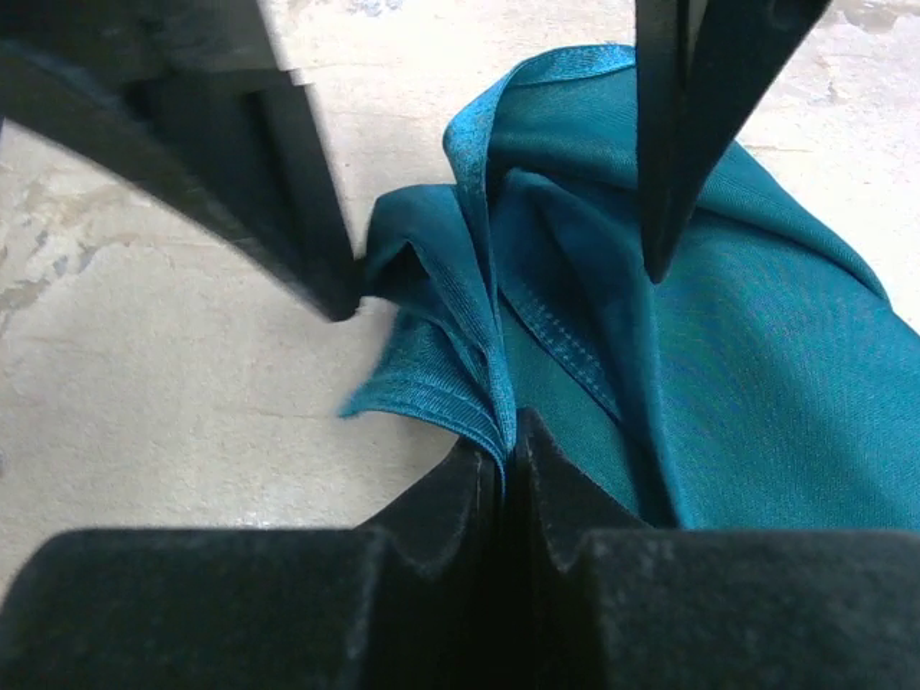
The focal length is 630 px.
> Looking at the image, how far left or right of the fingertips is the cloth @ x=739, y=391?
Right by 0.056 m
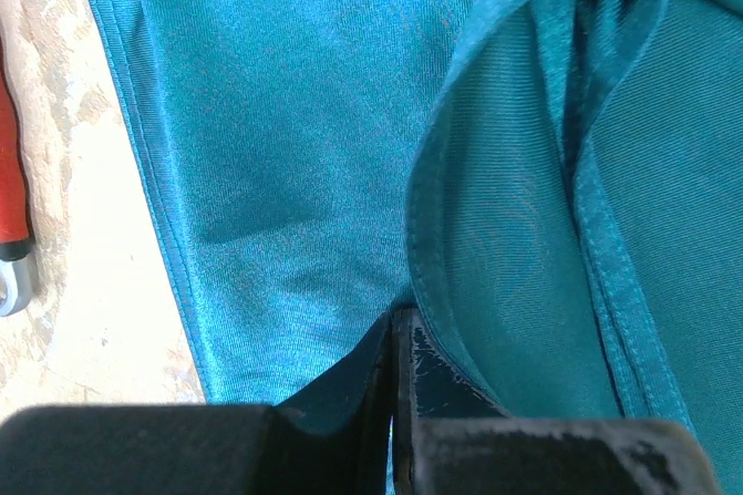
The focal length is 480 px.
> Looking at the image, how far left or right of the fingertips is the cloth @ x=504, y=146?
Right by 0.026 m
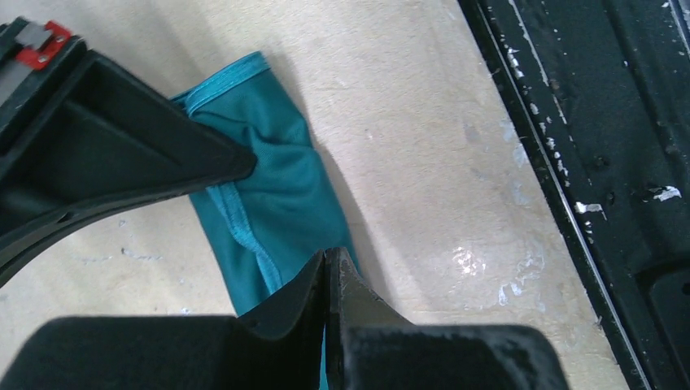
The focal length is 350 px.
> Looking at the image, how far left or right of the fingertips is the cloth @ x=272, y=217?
Left by 0.032 m
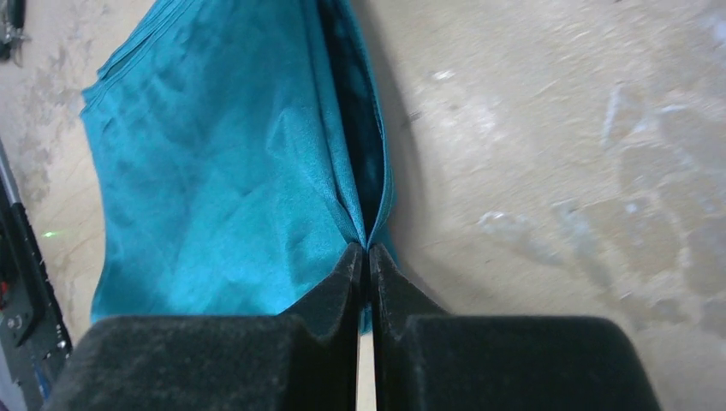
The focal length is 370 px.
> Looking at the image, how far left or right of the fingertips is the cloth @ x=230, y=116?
Left by 0.080 m
